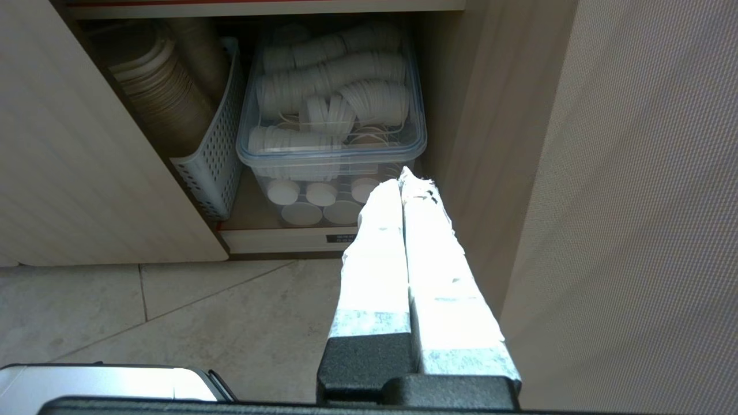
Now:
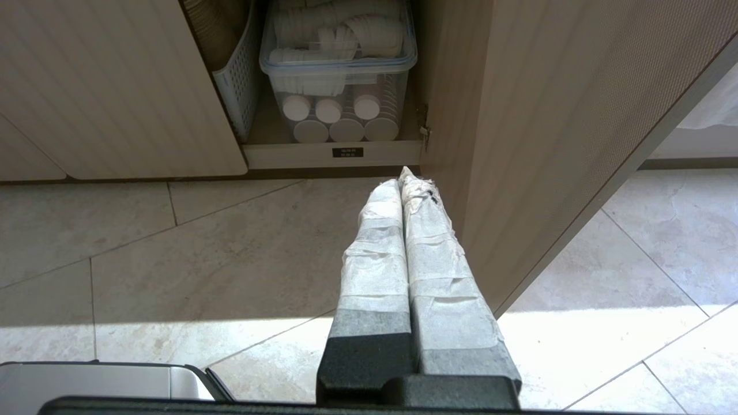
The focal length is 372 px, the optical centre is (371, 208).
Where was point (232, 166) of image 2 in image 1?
[210, 253]
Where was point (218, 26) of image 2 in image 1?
[187, 102]
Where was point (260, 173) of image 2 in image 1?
[243, 256]
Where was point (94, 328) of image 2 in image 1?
out of view
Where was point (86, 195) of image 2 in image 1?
[45, 280]
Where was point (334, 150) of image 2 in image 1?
[328, 236]
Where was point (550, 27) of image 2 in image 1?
[663, 271]
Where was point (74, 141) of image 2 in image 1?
[20, 234]
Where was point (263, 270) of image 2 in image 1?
[245, 382]
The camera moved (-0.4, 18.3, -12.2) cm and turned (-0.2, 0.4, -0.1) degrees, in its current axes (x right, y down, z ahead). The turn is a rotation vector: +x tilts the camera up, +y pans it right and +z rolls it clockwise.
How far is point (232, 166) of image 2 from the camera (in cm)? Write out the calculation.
In image 1: (210, 253)
Lens distortion: small
With the camera's turn undone = (210, 253) rotated by (0.2, -0.4, 0.1) degrees = (207, 252)
Shift in y = 252 - 166 = 86 px
Pixels from centre = 252 - 208 = 44 px
Depth = (focal length * move down - pixels from centre * move ahead) / shift = (372 * 18.3 - 44 * (-12.2)) / 86 = (6807.6 - (-536.8)) / 86 = 7344.4 / 86 = 85.4 cm
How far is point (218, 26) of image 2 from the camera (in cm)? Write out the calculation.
In image 1: (187, 102)
Lens distortion: small
With the camera's turn undone = (187, 102) rotated by (0.2, -0.4, 0.1) degrees = (184, 100)
Shift in y = 100 - 26 = 74 px
Pixels from centre = 100 - 208 = -108 px
Depth = (focal length * move down - pixels from centre * move ahead) / shift = (372 * 18.3 - (-108) * (-12.2)) / 74 = (6807.6 - 1317.6) / 74 = 5490 / 74 = 74.2 cm
